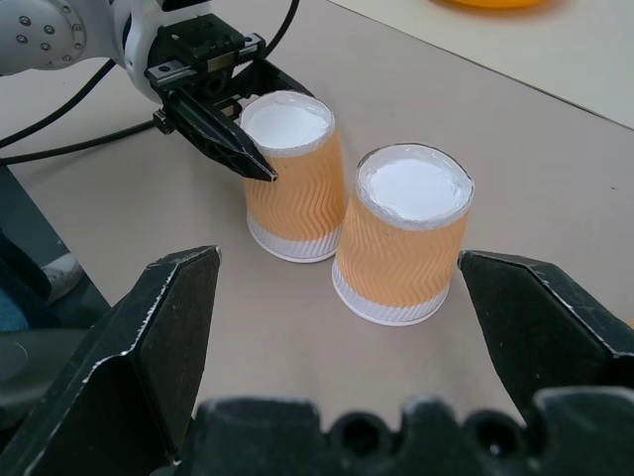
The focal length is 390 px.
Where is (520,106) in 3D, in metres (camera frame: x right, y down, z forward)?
(0.189, -0.118, 0.352)

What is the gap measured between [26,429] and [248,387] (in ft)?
0.550

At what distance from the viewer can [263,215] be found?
24.0cm

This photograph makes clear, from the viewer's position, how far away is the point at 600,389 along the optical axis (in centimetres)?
5.9

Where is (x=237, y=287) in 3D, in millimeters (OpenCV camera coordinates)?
(-46, 32, 245)

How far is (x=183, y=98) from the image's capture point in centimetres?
21.4

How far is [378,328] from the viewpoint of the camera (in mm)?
227

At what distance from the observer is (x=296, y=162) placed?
20.5 cm

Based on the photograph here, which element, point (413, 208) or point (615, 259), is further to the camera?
point (615, 259)

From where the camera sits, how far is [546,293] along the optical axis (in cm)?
6.9

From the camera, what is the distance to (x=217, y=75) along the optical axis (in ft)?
0.759

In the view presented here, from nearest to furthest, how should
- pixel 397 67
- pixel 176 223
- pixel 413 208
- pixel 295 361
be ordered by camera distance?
1. pixel 413 208
2. pixel 295 361
3. pixel 176 223
4. pixel 397 67

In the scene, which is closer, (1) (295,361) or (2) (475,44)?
(1) (295,361)

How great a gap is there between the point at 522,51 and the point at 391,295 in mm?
348

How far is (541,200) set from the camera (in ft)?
0.929

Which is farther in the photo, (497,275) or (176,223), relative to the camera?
(176,223)

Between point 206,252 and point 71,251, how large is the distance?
21.9 cm

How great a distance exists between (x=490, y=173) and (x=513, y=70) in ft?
0.517

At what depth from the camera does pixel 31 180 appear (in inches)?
11.93

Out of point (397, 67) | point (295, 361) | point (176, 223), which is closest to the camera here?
point (295, 361)

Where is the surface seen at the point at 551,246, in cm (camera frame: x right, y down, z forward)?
(16.0, 0.7, 25.9)

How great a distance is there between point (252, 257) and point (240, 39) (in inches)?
5.25

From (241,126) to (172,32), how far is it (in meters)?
0.074
